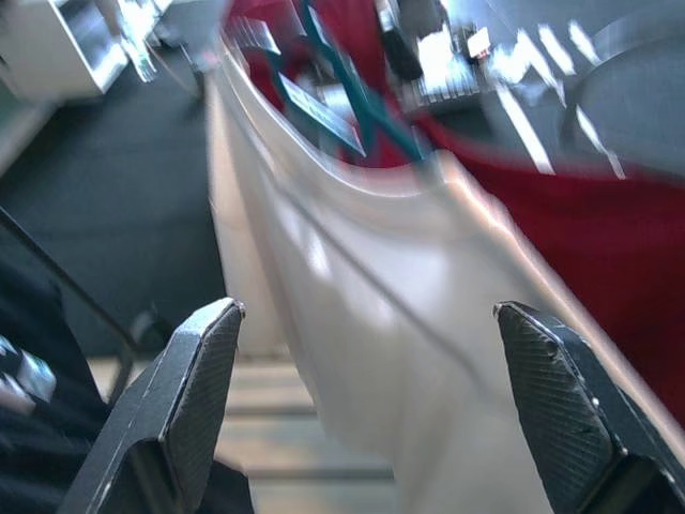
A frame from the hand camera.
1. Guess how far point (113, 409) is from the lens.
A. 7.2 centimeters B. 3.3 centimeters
A
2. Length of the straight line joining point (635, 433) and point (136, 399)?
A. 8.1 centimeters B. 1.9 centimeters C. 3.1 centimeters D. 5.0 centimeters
A
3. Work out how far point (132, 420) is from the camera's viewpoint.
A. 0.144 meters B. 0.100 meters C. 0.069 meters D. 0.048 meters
C
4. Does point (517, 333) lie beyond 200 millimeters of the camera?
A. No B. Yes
A
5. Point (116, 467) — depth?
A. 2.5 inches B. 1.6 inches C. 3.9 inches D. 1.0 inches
A
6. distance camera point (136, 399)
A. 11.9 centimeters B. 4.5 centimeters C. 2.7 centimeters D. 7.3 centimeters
D
